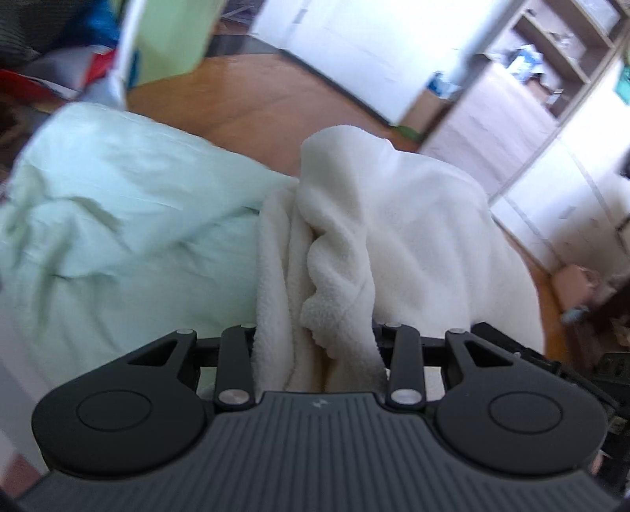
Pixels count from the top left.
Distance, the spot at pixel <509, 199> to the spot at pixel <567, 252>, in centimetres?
54.9 centimetres

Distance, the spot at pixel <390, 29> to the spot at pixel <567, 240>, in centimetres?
143.8 centimetres

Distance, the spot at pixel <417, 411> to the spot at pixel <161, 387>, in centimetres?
6.4 centimetres

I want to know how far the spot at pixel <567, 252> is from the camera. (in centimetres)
125.7 centimetres

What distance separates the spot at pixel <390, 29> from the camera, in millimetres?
1049 millimetres

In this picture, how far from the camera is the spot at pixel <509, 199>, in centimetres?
124.3 centimetres

